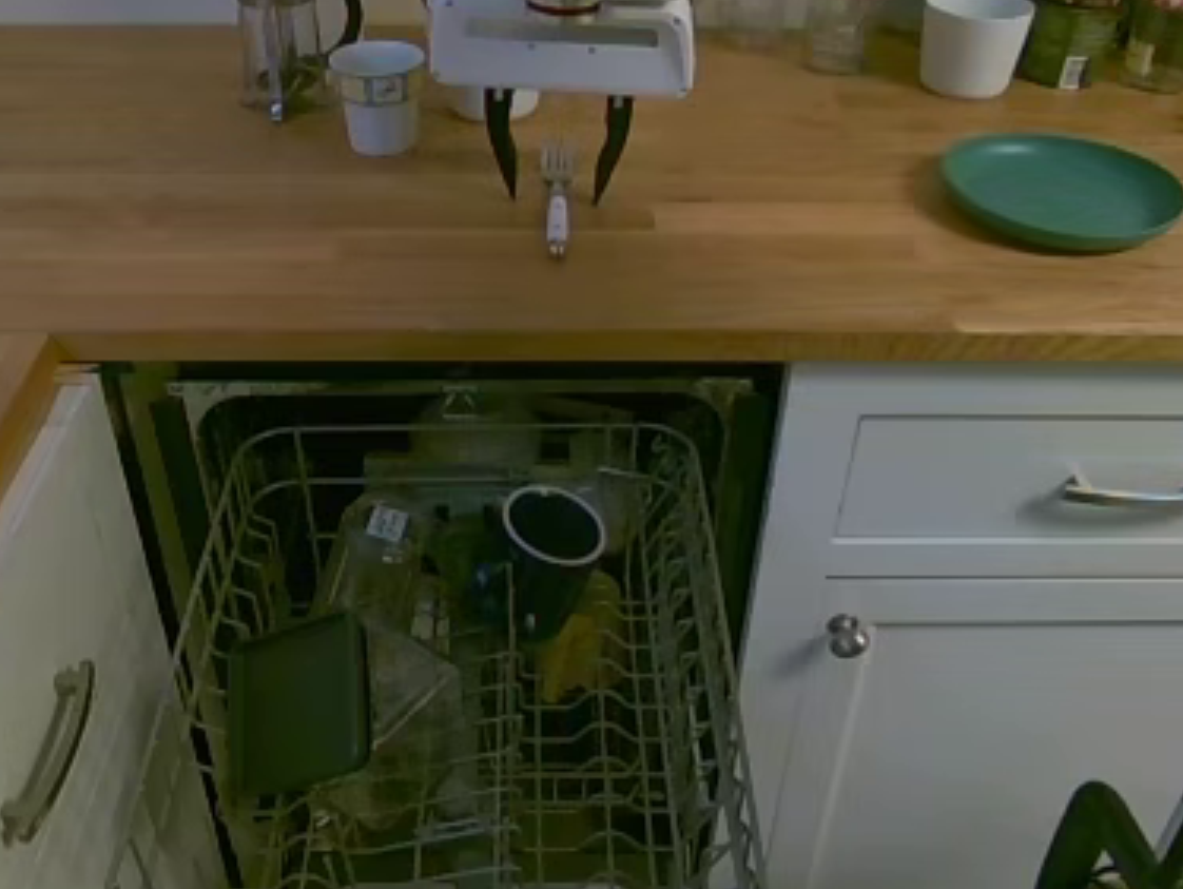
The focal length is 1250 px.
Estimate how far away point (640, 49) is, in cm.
91.6
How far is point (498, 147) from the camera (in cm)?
99.1
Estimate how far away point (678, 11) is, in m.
0.888
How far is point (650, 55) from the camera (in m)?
0.918
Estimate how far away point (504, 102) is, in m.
0.966
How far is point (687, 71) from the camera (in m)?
0.919
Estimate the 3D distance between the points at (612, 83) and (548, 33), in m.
0.060
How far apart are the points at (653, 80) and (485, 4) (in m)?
0.135
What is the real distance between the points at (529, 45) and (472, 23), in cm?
4.5
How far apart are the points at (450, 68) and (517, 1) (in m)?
0.073
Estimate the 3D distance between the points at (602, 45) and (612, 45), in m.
0.007
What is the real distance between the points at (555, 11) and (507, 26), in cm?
4.4
